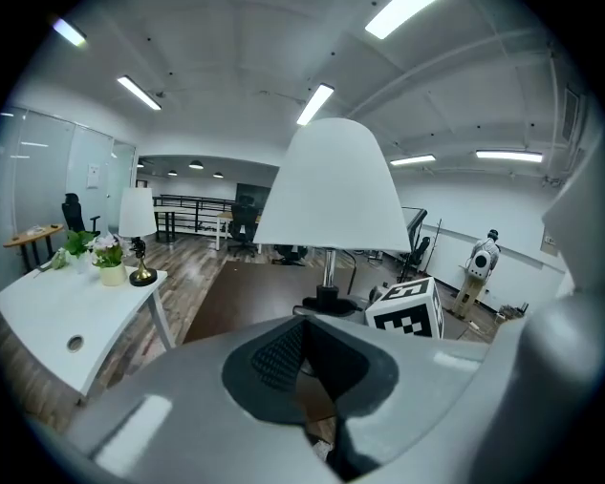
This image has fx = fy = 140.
checking depth order, the lamp located at (329,189) or pixel (289,136) nearer the camera? For the lamp located at (329,189) versus pixel (289,136), closer to the camera is the lamp located at (329,189).
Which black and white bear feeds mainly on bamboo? The giant panda
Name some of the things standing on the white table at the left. Potted flowers, a green plant and a lamp
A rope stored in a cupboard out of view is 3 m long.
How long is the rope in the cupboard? The rope is 3 m long.
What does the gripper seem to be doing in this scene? It seems to be reaching towards or handling an item with a white shade on a brown table.
What's the camera's distance to pixel (367,176)? Looking through the camera, pixel (367,176) is about 0.15 metres away.
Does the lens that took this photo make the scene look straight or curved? It makes the scene look curved, like a fisheye view with dark corners.
I need to know: is pixel (322,113) nearer the camera than pixel (284,139) is? yes
